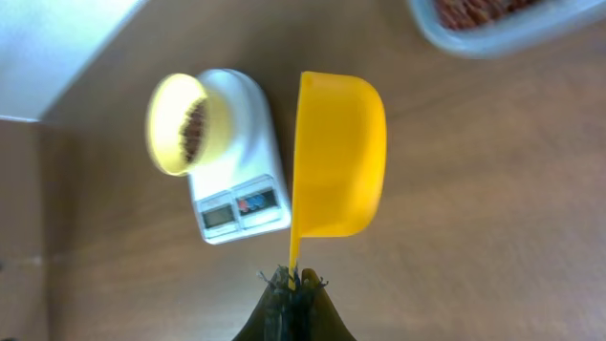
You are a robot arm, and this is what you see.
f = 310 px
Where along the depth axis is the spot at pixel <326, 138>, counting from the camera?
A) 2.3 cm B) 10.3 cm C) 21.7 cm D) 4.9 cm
B
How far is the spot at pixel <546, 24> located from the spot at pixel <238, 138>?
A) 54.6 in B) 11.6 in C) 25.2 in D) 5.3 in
B
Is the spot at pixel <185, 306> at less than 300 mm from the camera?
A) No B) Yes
A
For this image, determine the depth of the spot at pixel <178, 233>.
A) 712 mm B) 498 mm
B
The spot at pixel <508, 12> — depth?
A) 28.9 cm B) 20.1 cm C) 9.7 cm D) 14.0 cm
B
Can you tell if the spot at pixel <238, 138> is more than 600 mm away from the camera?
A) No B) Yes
A
